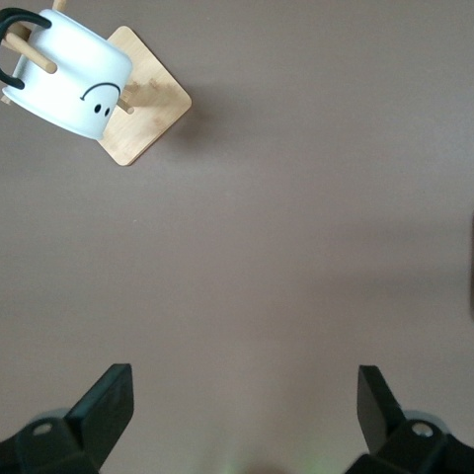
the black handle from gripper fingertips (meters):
0.343
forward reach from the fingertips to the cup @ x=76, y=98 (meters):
0.202
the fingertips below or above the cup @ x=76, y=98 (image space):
below
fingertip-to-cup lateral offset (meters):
0.168 left
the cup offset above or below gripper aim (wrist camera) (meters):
0.177 up
